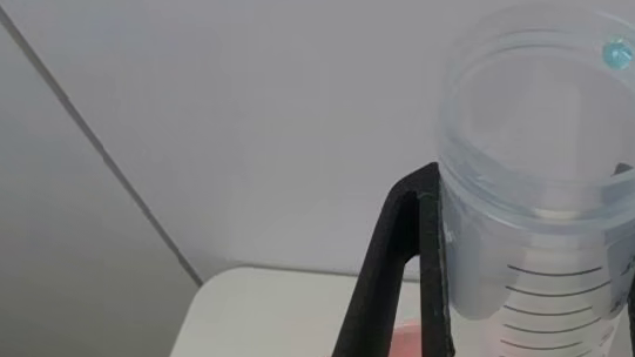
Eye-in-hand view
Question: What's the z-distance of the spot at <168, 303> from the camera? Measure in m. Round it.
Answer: 0.57 m

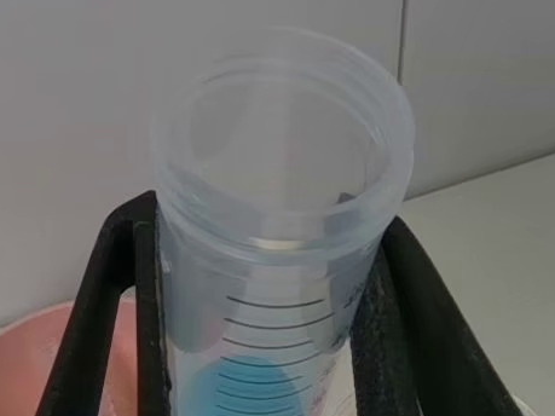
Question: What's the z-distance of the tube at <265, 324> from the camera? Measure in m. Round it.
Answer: 0.11 m

